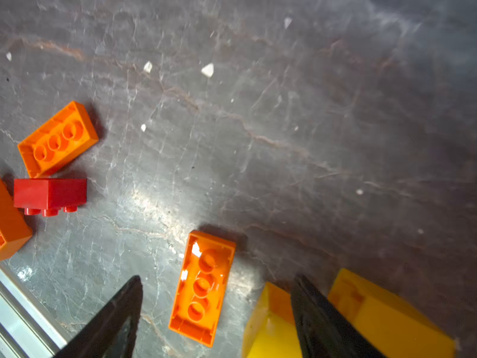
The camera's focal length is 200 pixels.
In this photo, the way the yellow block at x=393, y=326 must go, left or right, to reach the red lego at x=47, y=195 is left.
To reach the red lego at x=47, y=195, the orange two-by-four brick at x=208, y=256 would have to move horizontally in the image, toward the left.
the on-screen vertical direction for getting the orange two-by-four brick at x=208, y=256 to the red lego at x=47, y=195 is up
